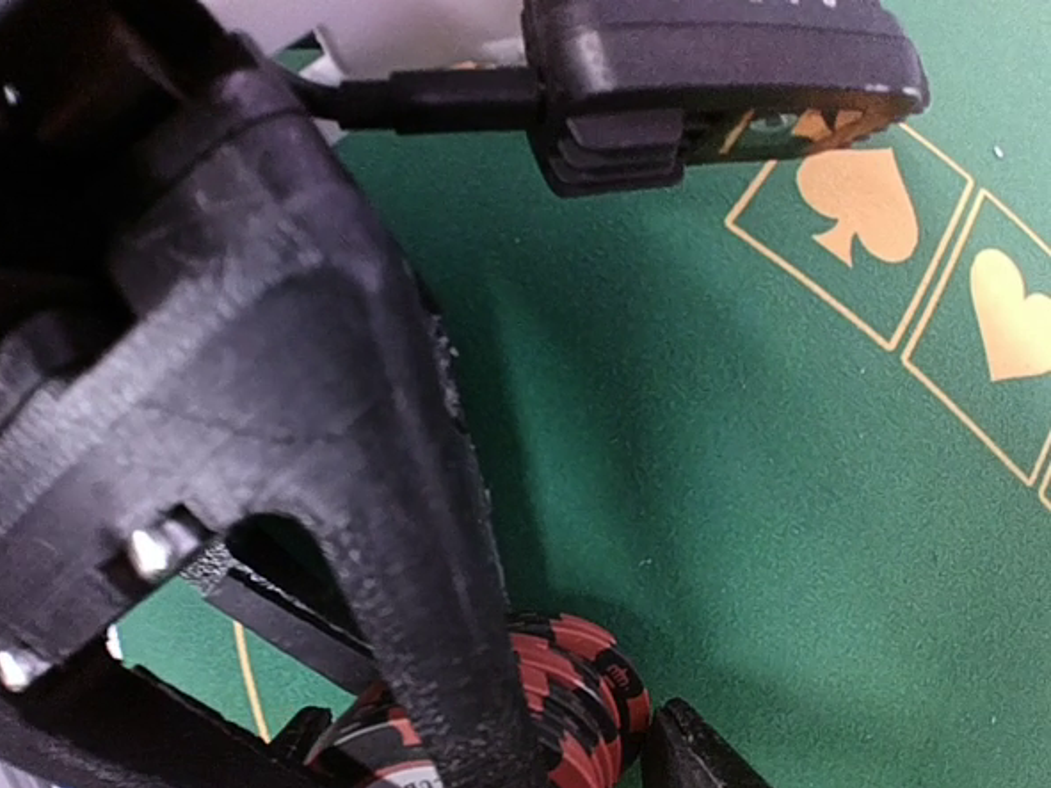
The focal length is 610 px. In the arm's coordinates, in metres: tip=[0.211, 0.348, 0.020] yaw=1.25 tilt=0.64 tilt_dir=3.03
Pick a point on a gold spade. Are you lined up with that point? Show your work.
Gold spade: at (856, 187)
Where the gripper would land if lowered vertically: (493, 734)
Error right in the image ≈ 0.081 m
Error up in the image ≈ 0.102 m
Image right, in the arm's axes = (cos(yaw), sin(yaw)) = (cos(1.25), sin(1.25)) = (0.315, 0.949)
Image up, in the arm's axes = (-sin(yaw), cos(yaw)) = (-0.949, 0.315)
Move = error right · image right + error up · image up = 0.081 · (0.315, 0.949) + 0.102 · (-0.949, 0.315) = (-0.071, 0.109) m
Goal = tip + move = (0.211, 0.348) + (-0.071, 0.109) = (0.140, 0.457) m
Length of the move = √((-0.071)² + 0.109²) = 0.130 m
Lined up (within 0.02 m)? 0.130 ≥ 0.02, so no
